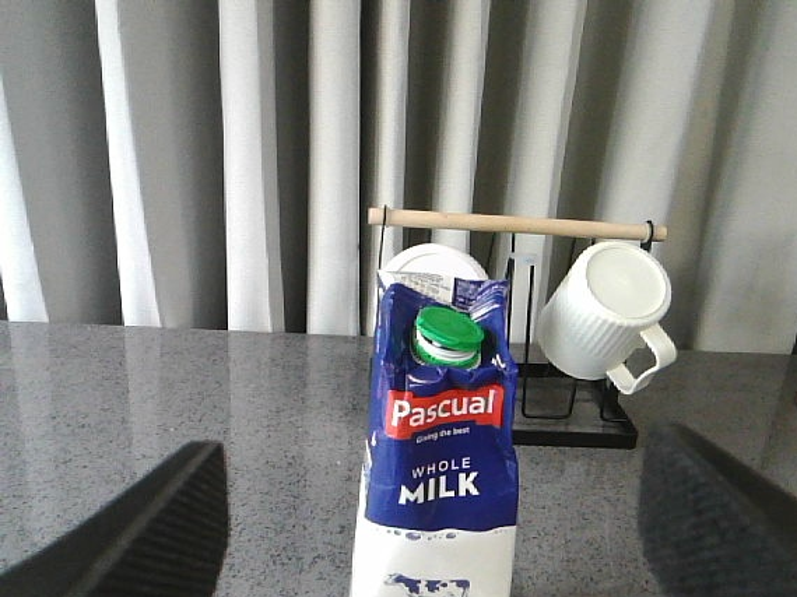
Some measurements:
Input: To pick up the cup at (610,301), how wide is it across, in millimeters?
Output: about 101 mm
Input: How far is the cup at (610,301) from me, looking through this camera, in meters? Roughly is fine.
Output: about 0.50 m
